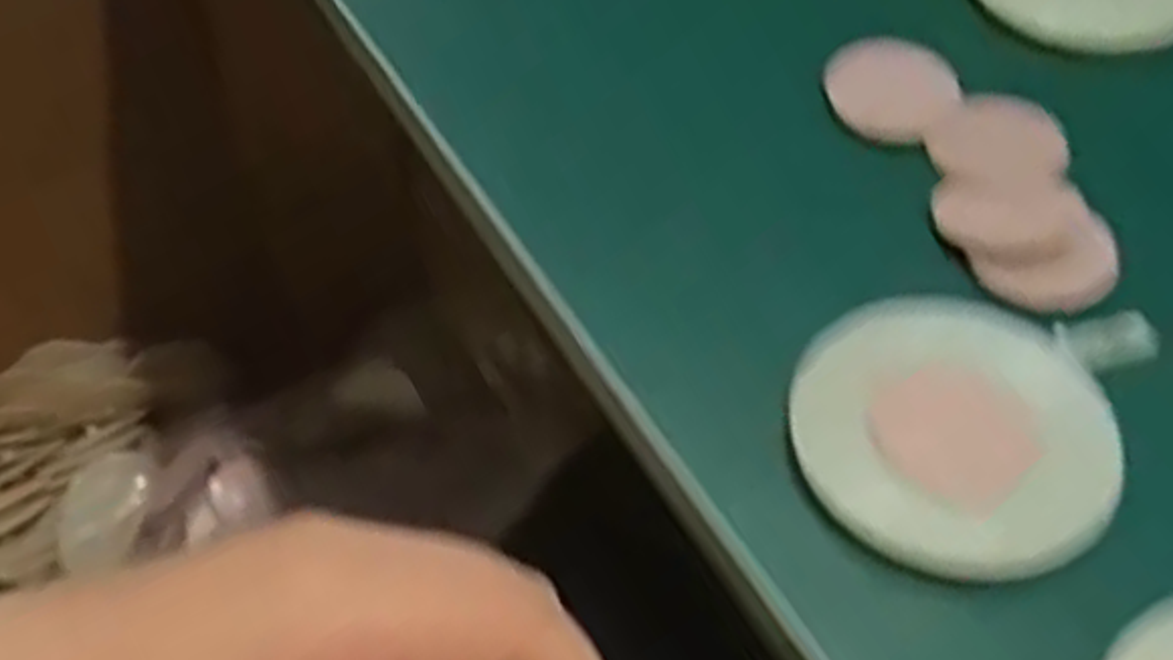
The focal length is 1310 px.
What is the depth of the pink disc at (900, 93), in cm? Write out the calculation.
Opposite edges: (823, 92), (962, 92)
Physical span ~ 4.9 cm
Apparent span = 962 - 823 = 139 px
Depth = focal length * physical span / apparent span = 1310 * 4.9 / 139 = 46.2 cm
